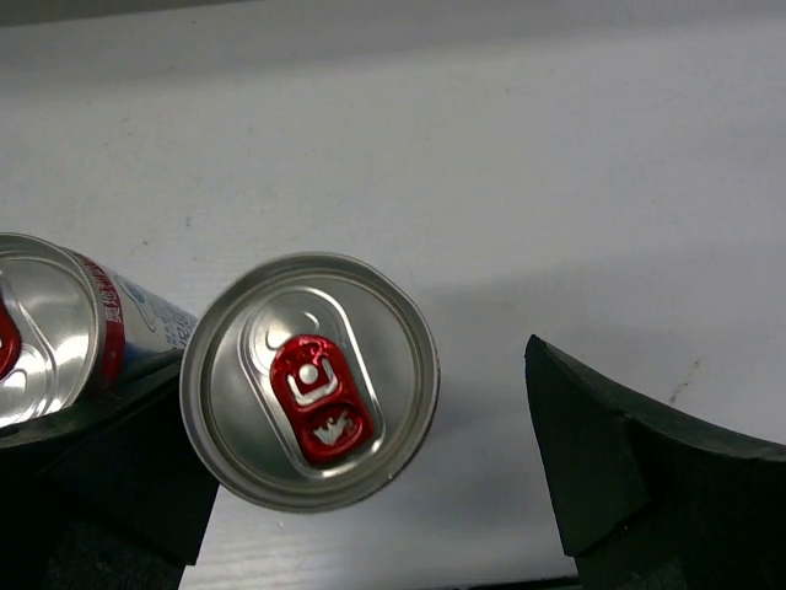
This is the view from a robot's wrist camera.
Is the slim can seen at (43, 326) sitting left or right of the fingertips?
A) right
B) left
B)
